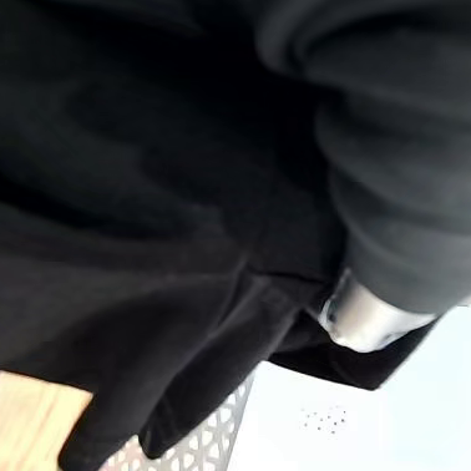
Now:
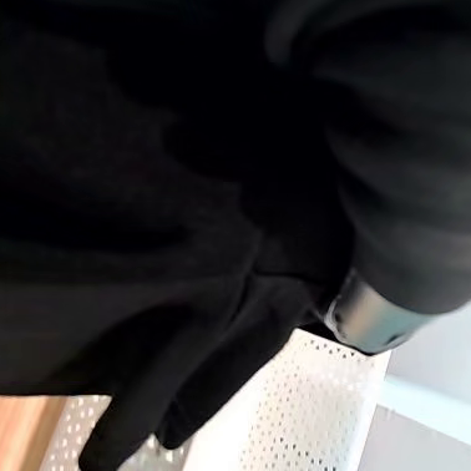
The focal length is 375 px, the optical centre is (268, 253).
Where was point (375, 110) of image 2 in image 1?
on the gripper
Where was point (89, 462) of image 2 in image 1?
on the gripper
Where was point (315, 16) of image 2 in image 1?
on the gripper
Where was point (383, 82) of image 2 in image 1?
on the gripper
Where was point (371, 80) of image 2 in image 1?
on the gripper
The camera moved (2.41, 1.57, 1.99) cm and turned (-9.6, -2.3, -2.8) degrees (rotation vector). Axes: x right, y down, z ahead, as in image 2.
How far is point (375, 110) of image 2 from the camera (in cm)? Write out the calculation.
Match in image 1: it moves with the camera, so can't triangulate
Depth by eye ≈ 7.3 cm
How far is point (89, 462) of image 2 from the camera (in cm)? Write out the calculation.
Match in image 1: it moves with the camera, so can't triangulate
Depth by eye ≈ 12.7 cm
